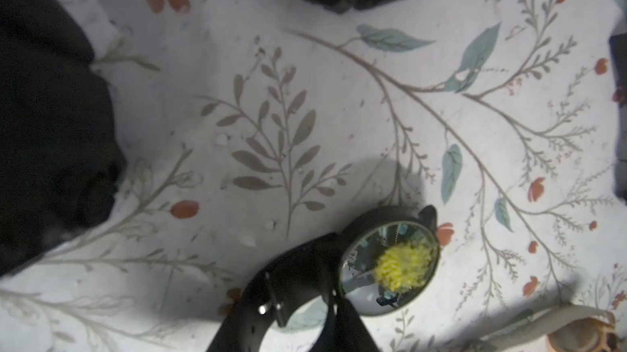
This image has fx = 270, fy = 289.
### What's the left/right, up/down, in/out move that gets the jaws onto the beige watch @ [582, 340]? (Unit: mm) A rough figure will do.
155 mm to the right, 56 mm down, 25 mm forward

